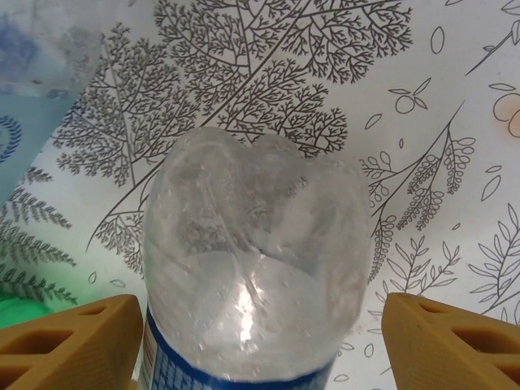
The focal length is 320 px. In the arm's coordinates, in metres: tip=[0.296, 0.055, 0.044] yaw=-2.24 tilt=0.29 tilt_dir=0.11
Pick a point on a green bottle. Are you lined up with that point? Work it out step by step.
Green bottle: pixel (17, 310)
Going straight down, the gripper lands at: (262, 311)
Gap right in the picture ≈ -0.100 m
Gap up in the picture ≈ -0.018 m
Picture right, in the arm's axes = (cos(yaw), sin(yaw)) = (cos(-2.24), sin(-2.24)) = (-0.620, -0.784)
Picture up, in the arm's axes = (-sin(yaw), cos(yaw)) = (0.784, -0.620)
Move = gap right × picture right + gap up × picture up = -0.100 × (-0.620, -0.784) + (-0.018) × (0.784, -0.620) = (0.048, 0.090) m
Target = tip + move = (0.296, 0.055) + (0.048, 0.090) = (0.344, 0.145) m
Distance to move = √(0.048² + 0.090²) = 0.102 m
Lined up (within 0.02 m)? 0.102 ≥ 0.02, so no
